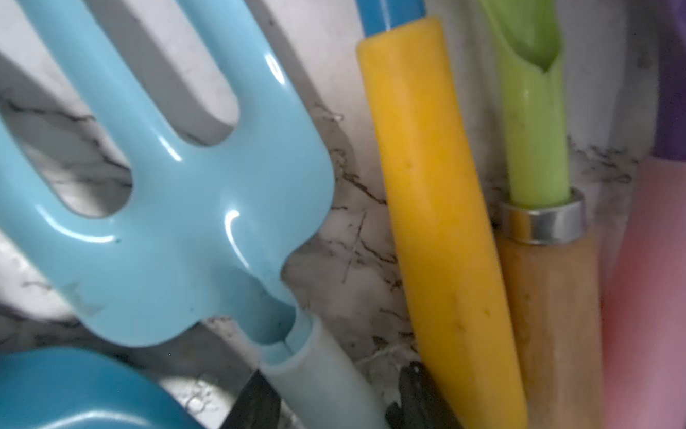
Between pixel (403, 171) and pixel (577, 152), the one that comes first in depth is pixel (403, 171).
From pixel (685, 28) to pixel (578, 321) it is 6.9 cm.
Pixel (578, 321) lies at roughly 9.2 cm from the camera.
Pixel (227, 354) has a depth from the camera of 10.1 cm.
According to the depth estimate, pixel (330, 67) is 8.2 cm from the camera.
